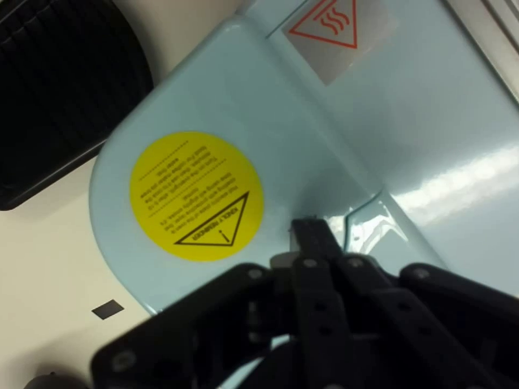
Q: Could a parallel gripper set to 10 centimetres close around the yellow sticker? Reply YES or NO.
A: YES.
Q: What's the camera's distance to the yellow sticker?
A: 18.5 centimetres.
